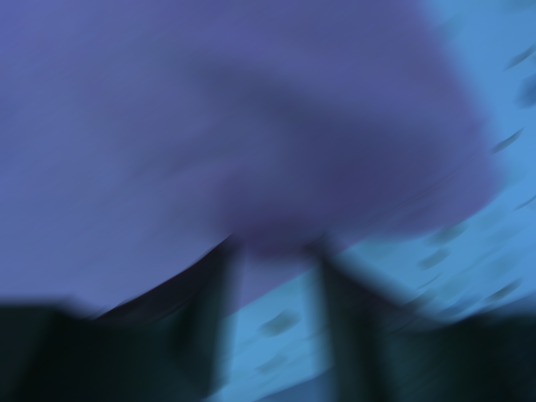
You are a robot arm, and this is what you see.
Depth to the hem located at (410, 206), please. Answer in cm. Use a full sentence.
In this image, the depth of the hem located at (410, 206) is roughly 12.9cm.
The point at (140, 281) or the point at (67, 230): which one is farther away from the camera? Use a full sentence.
Depth comparison of the point at (140, 281) and the point at (67, 230): the farther is the point at (140, 281).
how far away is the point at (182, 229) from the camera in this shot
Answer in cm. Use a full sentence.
From the viewpoint of this photo, the point at (182, 229) is 15.0cm away.
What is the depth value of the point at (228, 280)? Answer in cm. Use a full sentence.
The point at (228, 280) sits 12.8cm from the camera.
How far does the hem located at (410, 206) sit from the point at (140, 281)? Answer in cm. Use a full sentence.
Measured point to point, the point at (140, 281) and the hem located at (410, 206) are 14.0cm apart.
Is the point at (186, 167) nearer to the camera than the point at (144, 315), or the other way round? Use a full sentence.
From the camera's viewpoint, the closer of the point at (144, 315) and the point at (186, 167) is the point at (144, 315).
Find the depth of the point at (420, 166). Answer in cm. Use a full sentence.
From where the picture was taken, the point at (420, 166) is about 12.1cm away.
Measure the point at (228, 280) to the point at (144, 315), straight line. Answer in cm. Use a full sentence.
The Euclidean distance from the point at (228, 280) to the point at (144, 315) measures 6.4cm.
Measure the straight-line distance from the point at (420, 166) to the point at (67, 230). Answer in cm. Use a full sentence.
From the point at (420, 166) to the point at (67, 230) it is 15.3cm.
